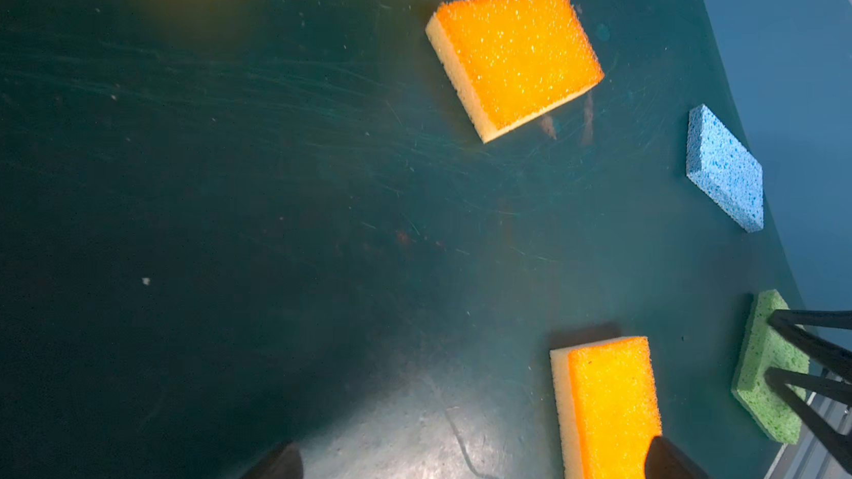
> in the photo, does the green sponge at pixel 767,350 have to go down or up to get to the blue sponge at pixel 723,167?
up
> Tell me if the fingertips are on the left or right side of the small orange sponge at pixel 508,40 as seen in the image.
left
> Imagine someone sliding the green sponge at pixel 767,350 over to the small orange sponge at pixel 508,40. Right or left, in the image?
left
> If you use the blue sponge at pixel 723,167 as a reference, is the small orange sponge at pixel 508,40 on the left or the right in the photo?
left
> With respect to the camera, is the green sponge at pixel 767,350 moved farther or closer when it's brought to the small orange sponge at pixel 508,40?
closer
> quick depth q: does the small orange sponge at pixel 508,40 need to go farther from the cam or closer to the cam to get to the blue sponge at pixel 723,167?
farther
> Which is it in the photo: is the small orange sponge at pixel 508,40 up or down from the blue sponge at pixel 723,167?
up
